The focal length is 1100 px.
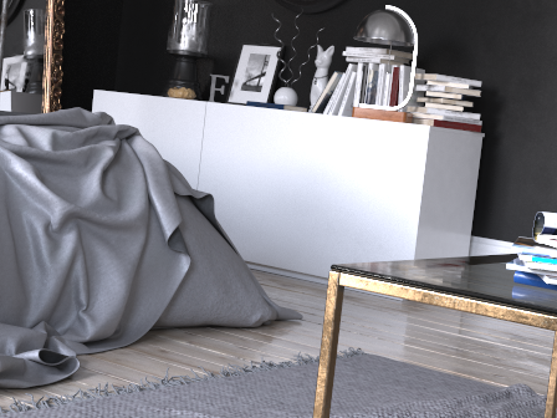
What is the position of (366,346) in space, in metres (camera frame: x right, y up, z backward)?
(0.34, -0.53, -4.23)

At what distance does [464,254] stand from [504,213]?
31 centimetres

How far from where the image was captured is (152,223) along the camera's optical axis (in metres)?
4.08

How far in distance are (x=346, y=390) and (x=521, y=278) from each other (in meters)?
1.52

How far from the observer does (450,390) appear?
11.8 ft

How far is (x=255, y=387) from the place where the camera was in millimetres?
3388

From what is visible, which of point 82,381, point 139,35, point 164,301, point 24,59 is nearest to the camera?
point 82,381

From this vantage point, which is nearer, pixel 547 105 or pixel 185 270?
pixel 185 270

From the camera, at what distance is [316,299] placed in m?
5.27

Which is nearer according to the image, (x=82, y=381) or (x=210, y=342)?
(x=82, y=381)

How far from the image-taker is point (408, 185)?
213 inches

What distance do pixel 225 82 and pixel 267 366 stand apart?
11.8 feet

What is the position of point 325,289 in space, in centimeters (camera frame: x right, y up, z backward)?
(24, -41, -562)

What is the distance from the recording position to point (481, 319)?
17.0 feet

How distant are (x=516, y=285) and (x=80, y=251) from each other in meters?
2.05

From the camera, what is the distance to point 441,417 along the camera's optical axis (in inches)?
125

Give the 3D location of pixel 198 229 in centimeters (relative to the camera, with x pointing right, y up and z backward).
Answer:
(-31, -8, -428)

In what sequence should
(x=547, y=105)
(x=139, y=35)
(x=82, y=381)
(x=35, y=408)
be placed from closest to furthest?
1. (x=35, y=408)
2. (x=82, y=381)
3. (x=547, y=105)
4. (x=139, y=35)

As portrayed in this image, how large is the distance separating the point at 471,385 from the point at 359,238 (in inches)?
76.4

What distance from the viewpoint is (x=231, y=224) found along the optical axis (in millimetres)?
6119

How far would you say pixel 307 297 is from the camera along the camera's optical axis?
5282 mm

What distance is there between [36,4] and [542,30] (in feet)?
10.4

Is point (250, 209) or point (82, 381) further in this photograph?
point (250, 209)
